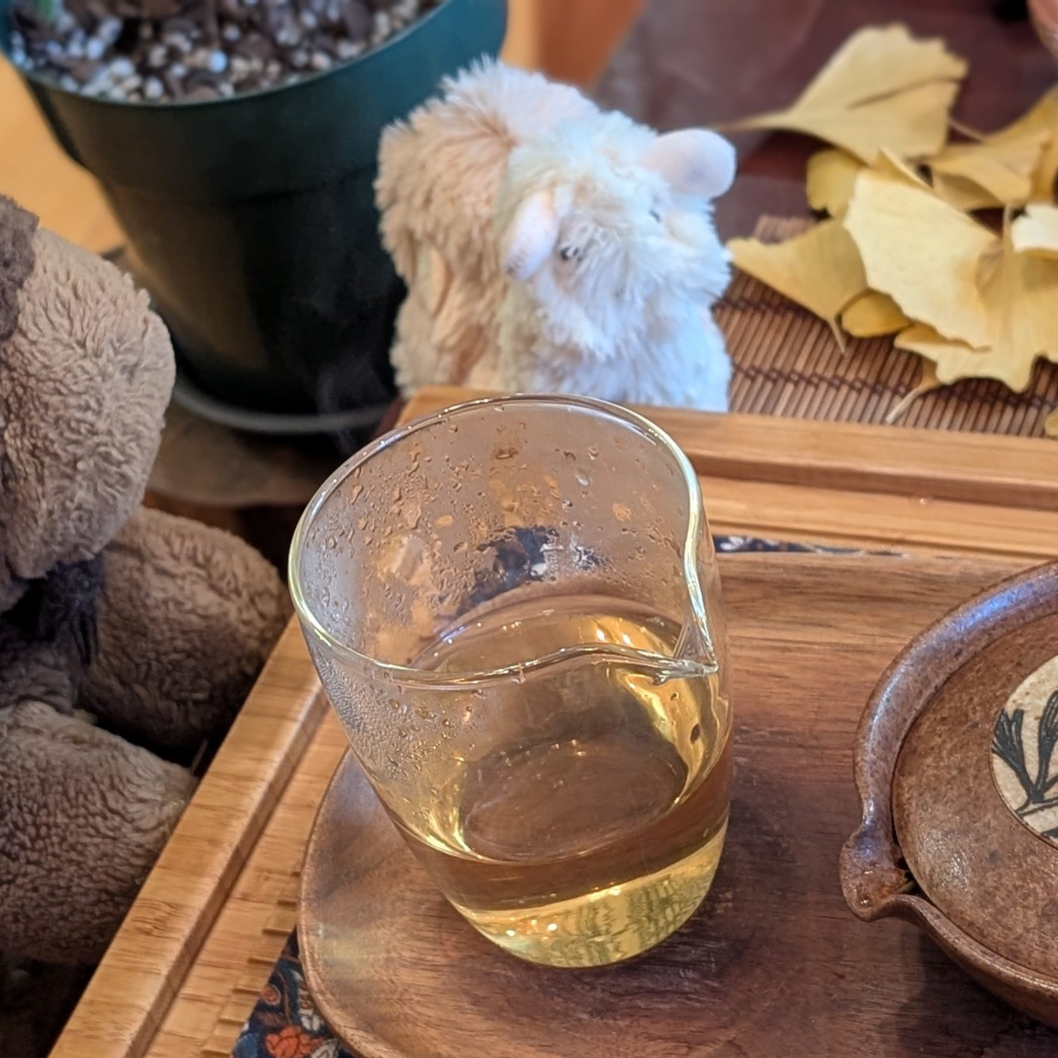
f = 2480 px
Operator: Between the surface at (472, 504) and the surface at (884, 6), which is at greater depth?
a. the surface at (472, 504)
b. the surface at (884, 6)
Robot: b
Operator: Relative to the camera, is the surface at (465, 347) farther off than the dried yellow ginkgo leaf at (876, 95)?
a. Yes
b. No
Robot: b
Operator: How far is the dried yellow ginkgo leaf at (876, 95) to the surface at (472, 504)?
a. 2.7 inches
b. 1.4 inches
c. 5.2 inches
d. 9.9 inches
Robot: d
